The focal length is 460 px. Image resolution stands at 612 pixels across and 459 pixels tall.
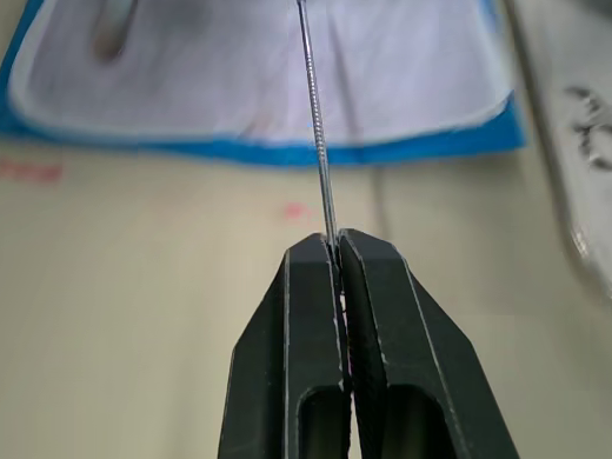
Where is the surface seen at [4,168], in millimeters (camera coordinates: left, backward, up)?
(100, -148, 20)

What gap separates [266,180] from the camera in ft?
0.56

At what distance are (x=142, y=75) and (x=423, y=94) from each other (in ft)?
0.35

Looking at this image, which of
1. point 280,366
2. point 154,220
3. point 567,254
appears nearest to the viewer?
point 280,366

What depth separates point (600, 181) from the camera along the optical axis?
0.21 meters

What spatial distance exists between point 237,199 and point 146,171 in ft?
0.11

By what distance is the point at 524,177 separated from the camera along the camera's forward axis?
198 mm

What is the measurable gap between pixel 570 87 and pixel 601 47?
0.139 feet

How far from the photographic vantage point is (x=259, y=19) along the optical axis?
0.617ft

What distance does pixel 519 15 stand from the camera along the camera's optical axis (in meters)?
0.23

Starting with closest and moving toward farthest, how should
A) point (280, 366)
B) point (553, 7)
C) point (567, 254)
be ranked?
point (280, 366) → point (567, 254) → point (553, 7)

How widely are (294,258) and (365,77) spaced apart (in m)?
0.12

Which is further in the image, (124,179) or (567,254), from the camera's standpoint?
(567,254)

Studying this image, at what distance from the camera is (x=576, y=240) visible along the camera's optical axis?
194mm

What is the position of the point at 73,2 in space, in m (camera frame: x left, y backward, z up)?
(0.089, -0.171, 0.087)

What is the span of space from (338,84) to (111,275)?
109 millimetres

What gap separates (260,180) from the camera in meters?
0.17

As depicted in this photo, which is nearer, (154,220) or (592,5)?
(154,220)

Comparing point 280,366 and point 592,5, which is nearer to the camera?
point 280,366

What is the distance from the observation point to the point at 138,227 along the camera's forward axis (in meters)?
0.15

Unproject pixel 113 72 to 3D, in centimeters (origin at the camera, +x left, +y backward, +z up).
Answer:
(7.0, -16.4, 5.7)

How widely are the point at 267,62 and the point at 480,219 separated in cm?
10.4

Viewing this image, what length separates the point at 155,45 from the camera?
0.568 ft
